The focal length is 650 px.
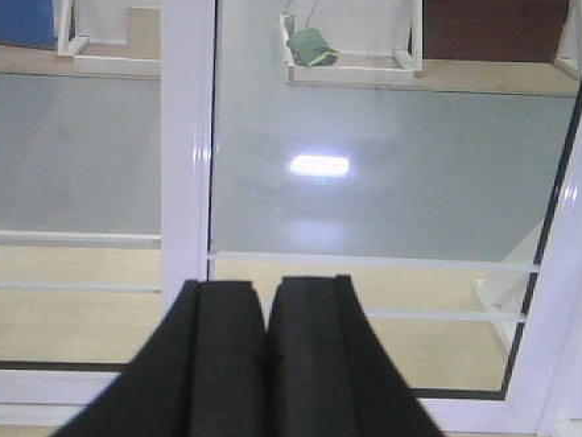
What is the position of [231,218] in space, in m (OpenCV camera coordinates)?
(-0.101, 0.000, 1.110)

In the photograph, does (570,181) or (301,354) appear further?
(570,181)

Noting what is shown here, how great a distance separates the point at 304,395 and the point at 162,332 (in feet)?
0.09

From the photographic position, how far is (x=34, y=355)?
126.3 cm

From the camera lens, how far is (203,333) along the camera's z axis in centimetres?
9.8

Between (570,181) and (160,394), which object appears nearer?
(160,394)

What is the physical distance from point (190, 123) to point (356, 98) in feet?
0.87

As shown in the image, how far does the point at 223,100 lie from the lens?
1.02 metres

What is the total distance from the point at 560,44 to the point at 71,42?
74.3 cm

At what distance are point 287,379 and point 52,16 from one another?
985 millimetres

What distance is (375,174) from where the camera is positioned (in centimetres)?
108.9

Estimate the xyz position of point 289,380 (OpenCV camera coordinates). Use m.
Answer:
(0.000, 0.021, 0.089)

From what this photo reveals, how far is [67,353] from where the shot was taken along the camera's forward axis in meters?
1.26

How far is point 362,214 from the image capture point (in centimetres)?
112.2

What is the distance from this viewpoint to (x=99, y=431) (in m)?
0.08

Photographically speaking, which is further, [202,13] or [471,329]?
[471,329]

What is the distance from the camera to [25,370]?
126.6 cm

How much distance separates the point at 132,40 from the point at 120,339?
22.72 inches

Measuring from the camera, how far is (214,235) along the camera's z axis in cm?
112.7

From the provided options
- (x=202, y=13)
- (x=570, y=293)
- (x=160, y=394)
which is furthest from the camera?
(x=570, y=293)

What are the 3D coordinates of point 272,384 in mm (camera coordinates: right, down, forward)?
(-2, 22, 89)

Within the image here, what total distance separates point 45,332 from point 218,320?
1237 millimetres

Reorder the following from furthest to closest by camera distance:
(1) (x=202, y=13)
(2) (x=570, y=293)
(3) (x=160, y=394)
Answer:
(2) (x=570, y=293), (1) (x=202, y=13), (3) (x=160, y=394)
